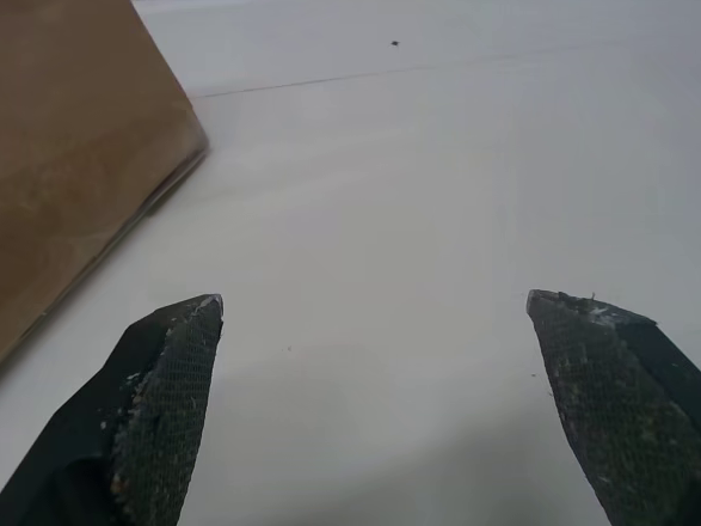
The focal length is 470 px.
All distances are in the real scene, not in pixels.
spatial distance the spot at [675, 487] to the spot at [61, 154]: 18.7 cm.
sensor-to-spot at [640, 398] distance: 6.8 cm.
farther from camera (the spot at [61, 154] vs the spot at [675, 487]): The spot at [61, 154].
distance camera to the spot at [77, 228]: 16.6 cm.
range to the spot at [618, 330]: 7.6 cm.
the spot at [117, 397] ↔ the spot at [77, 228] distance: 12.6 cm.
distance from camera to the spot at [145, 473]: 6.3 cm.
